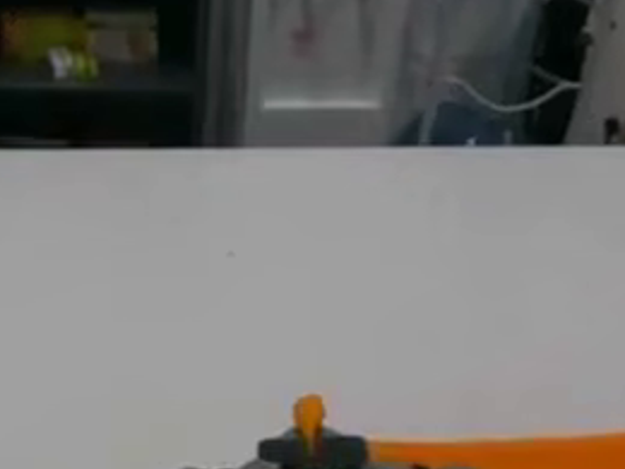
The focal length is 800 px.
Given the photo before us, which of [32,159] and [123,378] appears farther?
[32,159]

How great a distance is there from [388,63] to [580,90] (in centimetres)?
43.6

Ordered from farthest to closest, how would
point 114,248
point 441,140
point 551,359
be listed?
point 441,140
point 114,248
point 551,359

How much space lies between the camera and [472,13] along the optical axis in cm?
187.9

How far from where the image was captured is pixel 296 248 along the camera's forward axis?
1.280 ft

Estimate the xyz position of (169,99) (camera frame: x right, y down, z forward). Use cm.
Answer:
(-27.7, -25.8, 152.4)

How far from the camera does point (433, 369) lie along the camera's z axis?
0.32 metres

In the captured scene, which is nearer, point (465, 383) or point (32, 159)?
point (465, 383)

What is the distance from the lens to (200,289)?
0.35 m

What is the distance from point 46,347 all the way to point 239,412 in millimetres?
82

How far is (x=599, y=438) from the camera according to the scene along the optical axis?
0.921ft

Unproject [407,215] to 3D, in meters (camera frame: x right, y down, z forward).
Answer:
(0.050, -0.010, 0.433)

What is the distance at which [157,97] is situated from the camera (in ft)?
4.95

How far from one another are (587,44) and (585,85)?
82 millimetres

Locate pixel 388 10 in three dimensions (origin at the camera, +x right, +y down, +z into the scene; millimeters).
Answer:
(135, -405, 1467)

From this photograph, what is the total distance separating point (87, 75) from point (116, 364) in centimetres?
128.6

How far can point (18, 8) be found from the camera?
5.254 ft

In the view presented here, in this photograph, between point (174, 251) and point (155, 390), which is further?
point (174, 251)

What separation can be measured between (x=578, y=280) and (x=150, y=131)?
135.6 cm

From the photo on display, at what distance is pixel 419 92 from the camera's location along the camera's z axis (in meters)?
1.84

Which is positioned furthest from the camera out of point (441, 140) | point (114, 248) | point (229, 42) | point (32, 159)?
point (441, 140)

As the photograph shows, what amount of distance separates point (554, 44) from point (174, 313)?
5.499 ft

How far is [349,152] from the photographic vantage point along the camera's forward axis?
48.7cm
